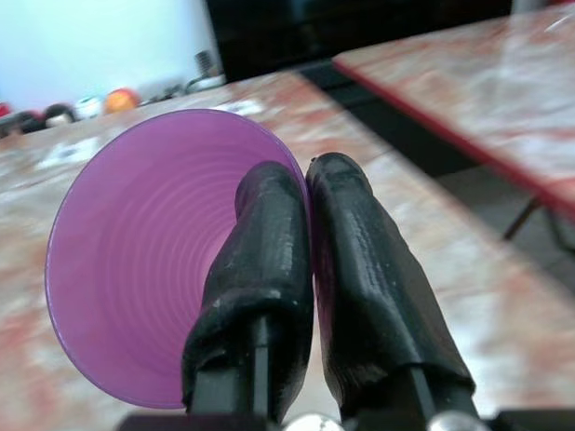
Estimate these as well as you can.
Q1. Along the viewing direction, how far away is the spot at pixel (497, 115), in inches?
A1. 16.8 inches.

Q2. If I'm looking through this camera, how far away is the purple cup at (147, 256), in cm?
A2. 12.8 centimeters.

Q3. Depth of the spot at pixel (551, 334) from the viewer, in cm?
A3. 21.1 centimeters.

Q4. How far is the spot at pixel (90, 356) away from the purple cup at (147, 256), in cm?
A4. 4.1 centimeters.

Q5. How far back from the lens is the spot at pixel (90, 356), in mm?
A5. 92 millimeters.

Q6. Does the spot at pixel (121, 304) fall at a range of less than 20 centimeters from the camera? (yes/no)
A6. Yes.

